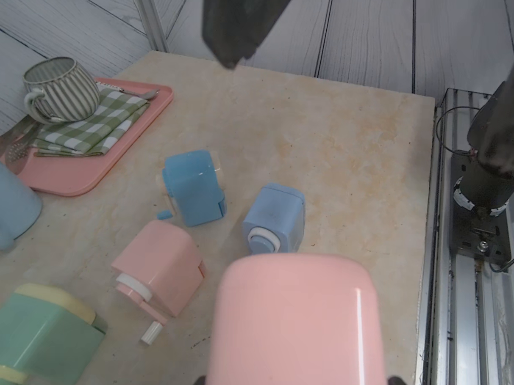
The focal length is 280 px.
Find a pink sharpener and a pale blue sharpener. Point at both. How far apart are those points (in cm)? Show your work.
Pink sharpener: pixel (160, 265), depth ≈ 26.2 cm
Pale blue sharpener: pixel (192, 172), depth ≈ 33.8 cm
Offset across the image ≈ 9.3 cm
Depth offset = 33.8 - 26.2 = 7.6 cm
Straight-line distance = √(offset across the image² + depth offset²) = √(9.3² + 7.6²) = 12.0 cm
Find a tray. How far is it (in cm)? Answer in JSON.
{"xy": [59, 175], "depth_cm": 43.6}
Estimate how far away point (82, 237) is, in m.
0.370
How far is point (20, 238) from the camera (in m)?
0.371
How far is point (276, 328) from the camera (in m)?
0.076
